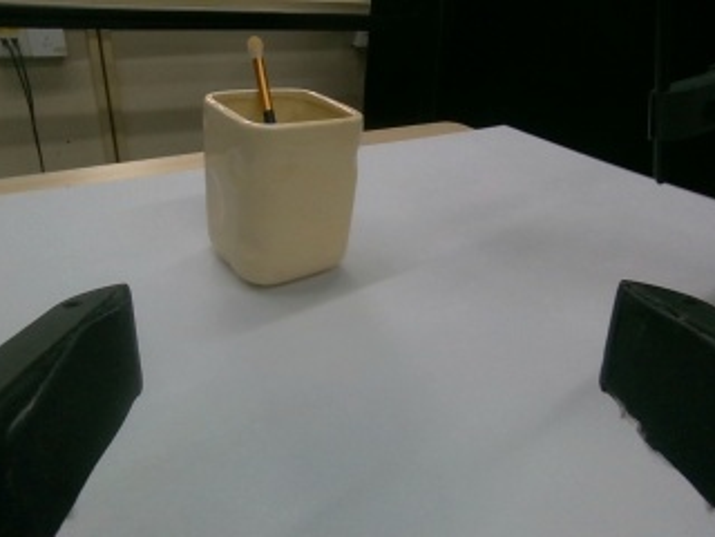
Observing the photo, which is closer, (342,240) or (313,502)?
(313,502)

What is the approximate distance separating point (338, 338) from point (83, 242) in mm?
203

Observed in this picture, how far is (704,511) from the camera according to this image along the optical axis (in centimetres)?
22.2

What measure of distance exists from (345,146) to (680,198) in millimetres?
451

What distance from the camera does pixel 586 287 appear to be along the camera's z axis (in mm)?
372

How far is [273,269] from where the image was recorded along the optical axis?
0.996 feet

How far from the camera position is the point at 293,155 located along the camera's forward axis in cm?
27.0

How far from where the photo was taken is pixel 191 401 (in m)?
0.23

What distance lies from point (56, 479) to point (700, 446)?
8.8cm

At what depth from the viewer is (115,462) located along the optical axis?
197 mm

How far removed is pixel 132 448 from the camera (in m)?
0.20

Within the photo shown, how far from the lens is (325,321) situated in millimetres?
297

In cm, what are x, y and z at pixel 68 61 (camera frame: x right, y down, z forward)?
(-77.5, -55.4, 122.8)

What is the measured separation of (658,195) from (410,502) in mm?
501

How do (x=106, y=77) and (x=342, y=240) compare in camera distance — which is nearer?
(x=342, y=240)

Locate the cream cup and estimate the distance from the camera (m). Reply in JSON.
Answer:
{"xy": [282, 186], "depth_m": 0.275}

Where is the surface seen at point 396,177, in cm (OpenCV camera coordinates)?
(4.0, -9.5, 51.4)

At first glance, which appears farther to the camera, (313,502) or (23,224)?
(23,224)
